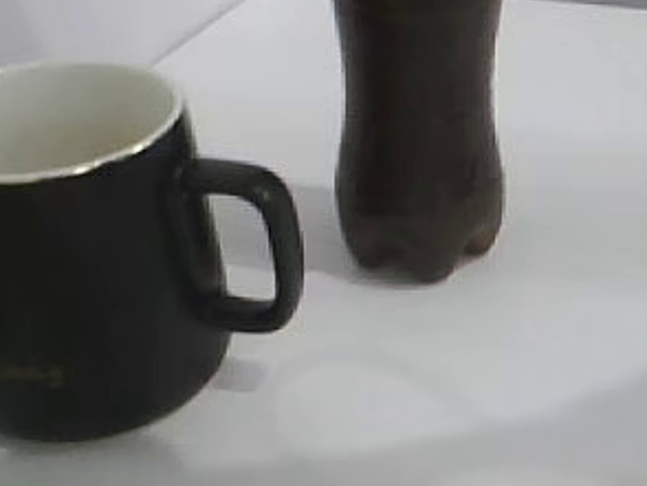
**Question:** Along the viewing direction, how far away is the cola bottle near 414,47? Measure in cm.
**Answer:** 34.8 cm.

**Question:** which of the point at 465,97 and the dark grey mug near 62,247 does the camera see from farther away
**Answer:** The point at 465,97.

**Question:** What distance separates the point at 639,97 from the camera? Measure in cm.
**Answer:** 51.6 cm.

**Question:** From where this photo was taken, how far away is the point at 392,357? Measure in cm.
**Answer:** 35.4 cm.

